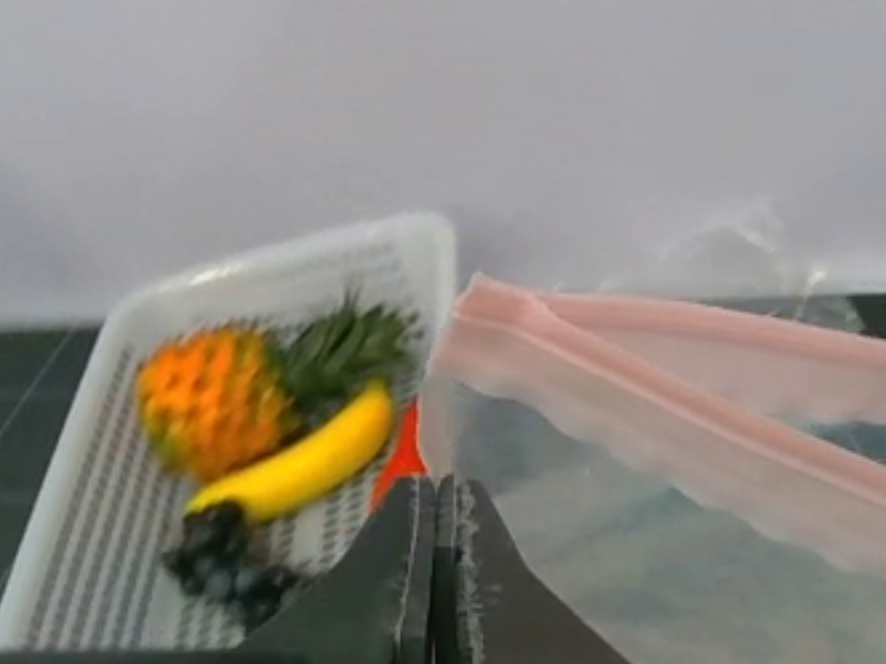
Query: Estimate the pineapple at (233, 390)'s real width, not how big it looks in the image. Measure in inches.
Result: It measures about 3.0 in.
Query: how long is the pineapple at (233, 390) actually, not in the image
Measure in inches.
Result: It measures roughly 7.3 in.
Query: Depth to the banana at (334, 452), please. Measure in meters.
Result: 0.675 m from the camera.
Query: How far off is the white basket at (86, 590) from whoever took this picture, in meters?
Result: About 0.627 m from the camera.
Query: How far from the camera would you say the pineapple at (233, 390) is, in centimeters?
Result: Its depth is about 66.4 cm.
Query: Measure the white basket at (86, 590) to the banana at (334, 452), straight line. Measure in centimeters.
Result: That's roughly 17.2 cm.
